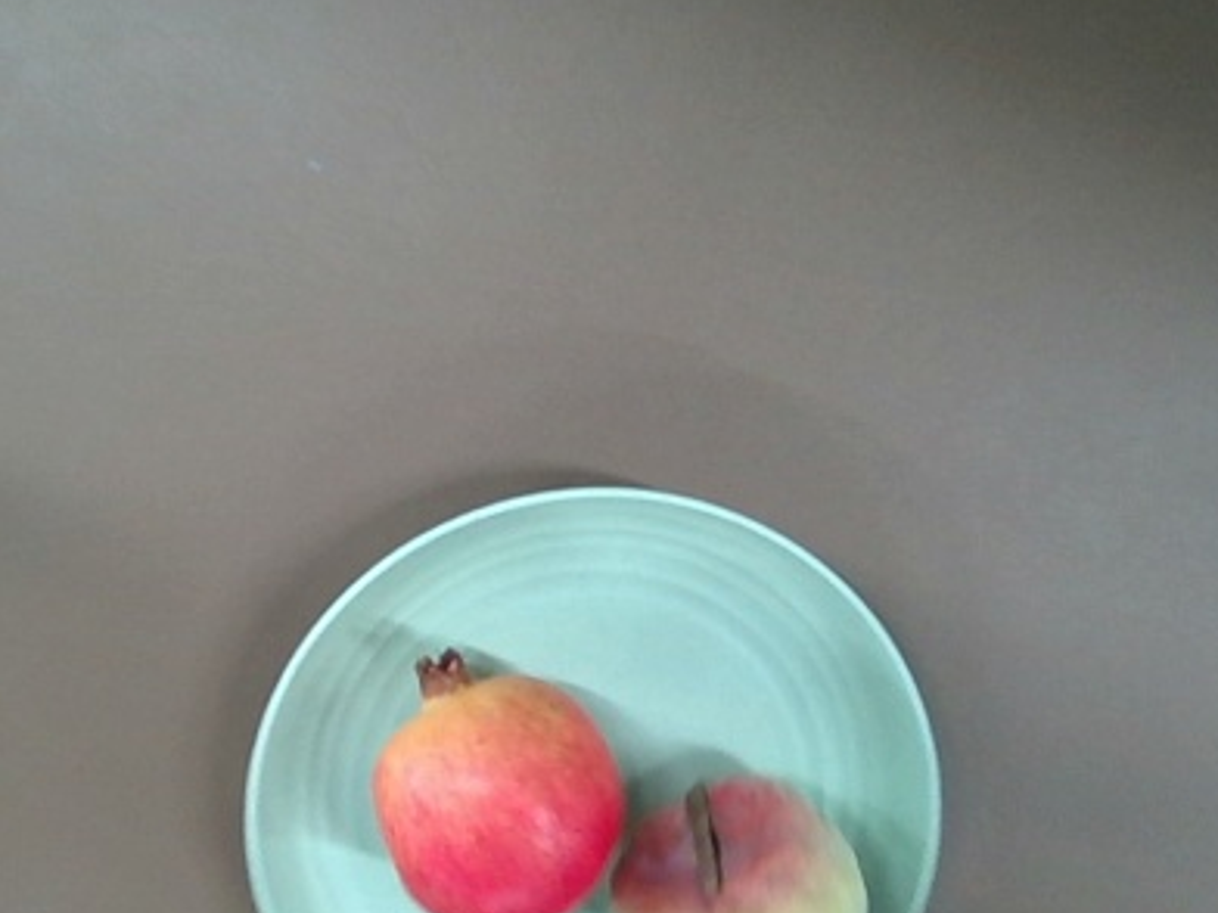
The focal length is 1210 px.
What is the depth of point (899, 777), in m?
0.395
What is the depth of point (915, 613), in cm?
40.1
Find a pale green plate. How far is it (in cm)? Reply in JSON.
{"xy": [588, 569], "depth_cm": 38.8}
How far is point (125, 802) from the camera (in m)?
0.414
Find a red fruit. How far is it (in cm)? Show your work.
Location: (495, 799)
Edge pixels: (381, 757), (618, 852)
Size in the image = sqrt((618 - 381)**2 + (852 - 757)**2) = 255 px
Actual size ~ 7.6 cm
Distance from the camera = focal length * actual size / size in the image = 1210 * 7.6 / 255 = 36.1 cm
